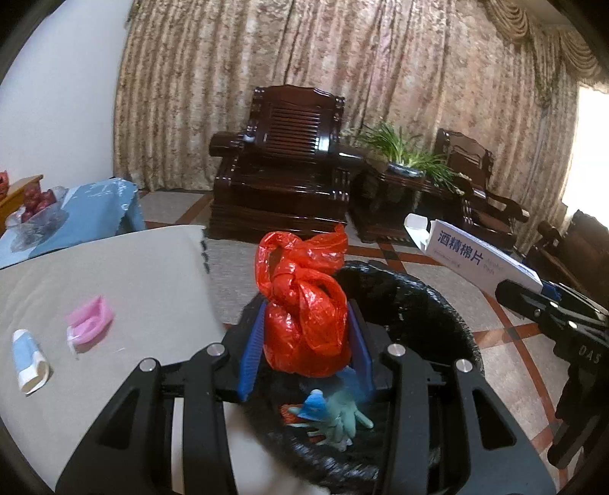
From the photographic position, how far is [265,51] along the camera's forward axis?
1371mm

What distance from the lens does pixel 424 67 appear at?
54.61 inches

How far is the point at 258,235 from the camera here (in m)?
1.415

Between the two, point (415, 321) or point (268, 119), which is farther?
point (268, 119)

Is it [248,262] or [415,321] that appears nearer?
[415,321]

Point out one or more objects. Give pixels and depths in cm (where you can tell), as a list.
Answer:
- blue-and-white paper cup [28, 360]
- grey tabletop [133, 275]: 32.3 cm
- crumpled pink wrapper [89, 324]

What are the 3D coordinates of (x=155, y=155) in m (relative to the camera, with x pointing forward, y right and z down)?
(1.781, -1.453, -0.915)

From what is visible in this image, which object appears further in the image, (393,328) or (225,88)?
(225,88)

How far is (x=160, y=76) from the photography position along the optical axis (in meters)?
1.378

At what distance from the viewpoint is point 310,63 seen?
144.3cm

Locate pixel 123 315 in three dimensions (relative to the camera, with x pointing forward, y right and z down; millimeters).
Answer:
(253, -267, 94)

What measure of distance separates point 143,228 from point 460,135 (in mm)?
2577

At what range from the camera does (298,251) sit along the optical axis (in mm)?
128

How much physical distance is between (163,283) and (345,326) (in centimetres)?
33.4

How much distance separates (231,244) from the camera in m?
1.339

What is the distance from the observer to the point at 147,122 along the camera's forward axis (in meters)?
1.594

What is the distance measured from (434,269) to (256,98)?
178.3 centimetres

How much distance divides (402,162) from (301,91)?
3.075 feet
